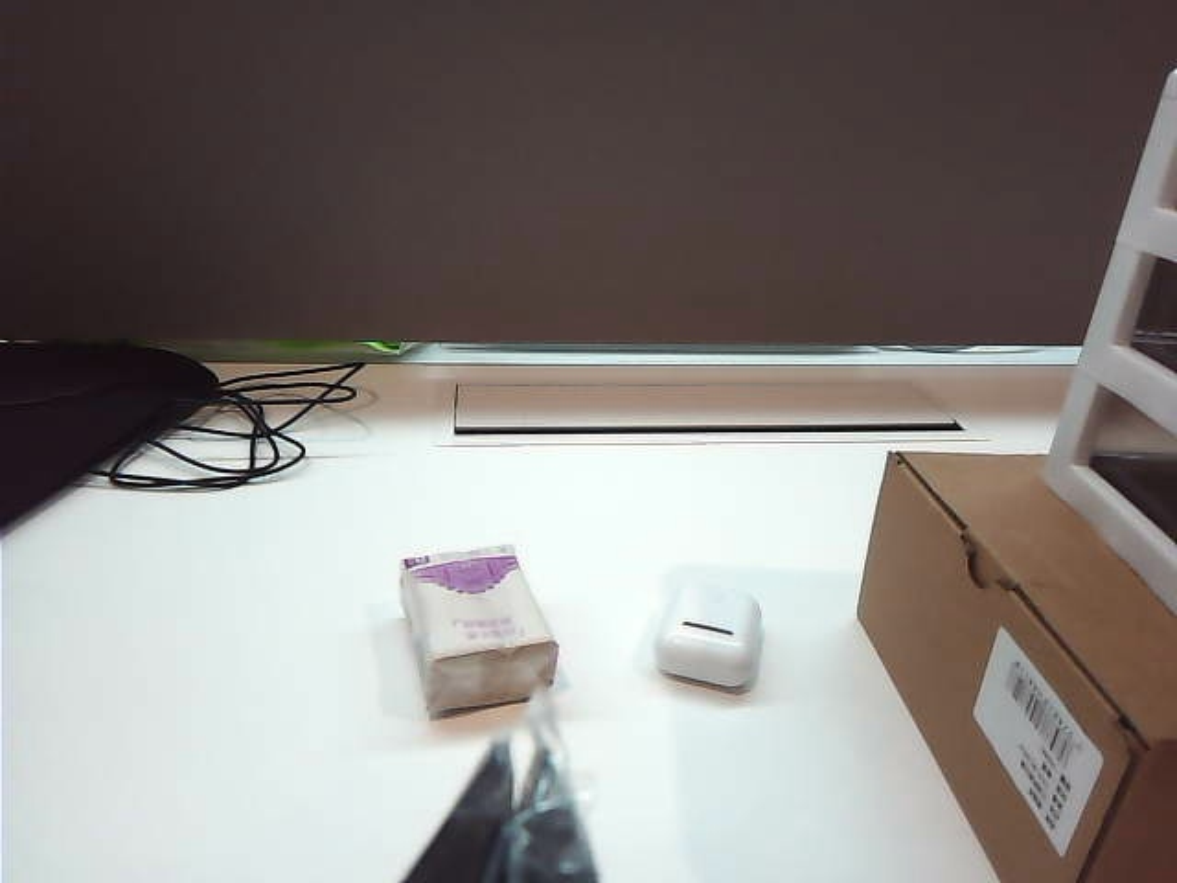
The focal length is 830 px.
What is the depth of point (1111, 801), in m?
0.224
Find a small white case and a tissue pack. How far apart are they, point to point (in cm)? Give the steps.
Small white case: pixel (712, 635), depth ≈ 34.4 cm
Tissue pack: pixel (475, 628), depth ≈ 32.6 cm
Gap across the image ≈ 9.5 cm
Depth gap = 34.4 - 32.6 = 1.8 cm
Total distance = √(gap across the image² + depth gap²) = √(9.5² + 1.8²) = 9.7 cm
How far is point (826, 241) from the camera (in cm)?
64.2
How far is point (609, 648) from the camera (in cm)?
36.6
